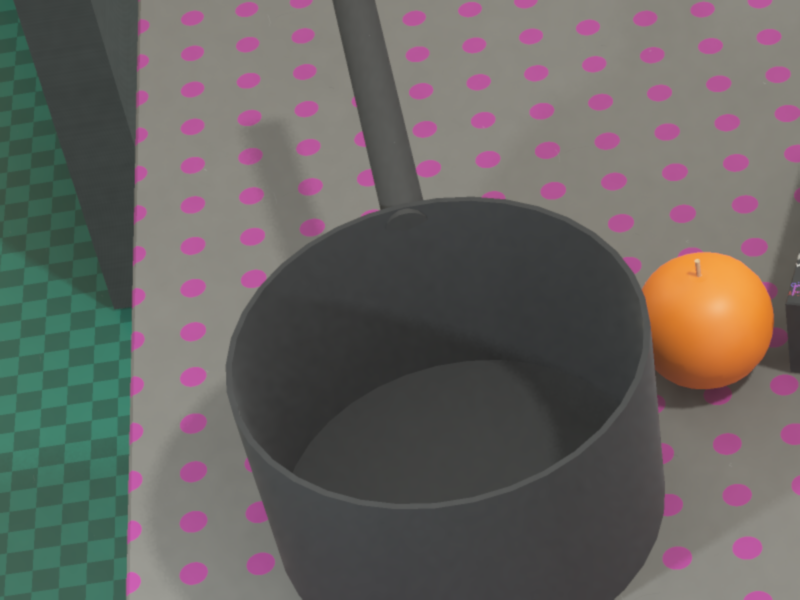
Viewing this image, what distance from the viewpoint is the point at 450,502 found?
118.9 cm

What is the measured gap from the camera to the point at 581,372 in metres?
1.377

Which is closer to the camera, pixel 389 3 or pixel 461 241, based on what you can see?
pixel 461 241

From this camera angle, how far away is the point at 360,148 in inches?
60.59

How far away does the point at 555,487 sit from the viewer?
3.940 ft

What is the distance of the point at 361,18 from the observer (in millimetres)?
1401

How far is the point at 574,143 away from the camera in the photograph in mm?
1514

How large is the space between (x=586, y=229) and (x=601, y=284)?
3.1 cm

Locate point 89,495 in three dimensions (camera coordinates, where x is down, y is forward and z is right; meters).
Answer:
(0.180, 2.485, -0.285)

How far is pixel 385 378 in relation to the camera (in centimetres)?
139.8

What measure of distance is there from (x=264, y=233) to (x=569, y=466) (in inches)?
14.03

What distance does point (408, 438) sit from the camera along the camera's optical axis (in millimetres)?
1371

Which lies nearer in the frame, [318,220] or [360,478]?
[360,478]

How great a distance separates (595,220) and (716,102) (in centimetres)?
11.2

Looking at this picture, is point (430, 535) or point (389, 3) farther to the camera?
point (389, 3)

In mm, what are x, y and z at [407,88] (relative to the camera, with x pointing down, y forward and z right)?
(-123, 1570, 4)

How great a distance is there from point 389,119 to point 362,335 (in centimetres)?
11.0
